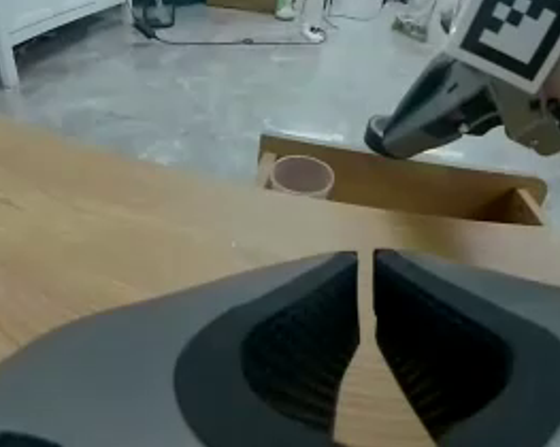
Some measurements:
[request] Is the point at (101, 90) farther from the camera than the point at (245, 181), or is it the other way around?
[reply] The point at (101, 90).
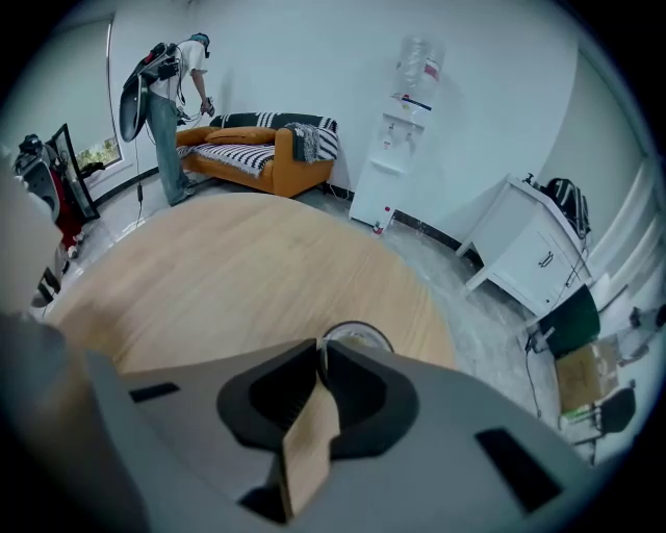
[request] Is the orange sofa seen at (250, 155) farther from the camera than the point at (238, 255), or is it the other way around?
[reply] The orange sofa seen at (250, 155).
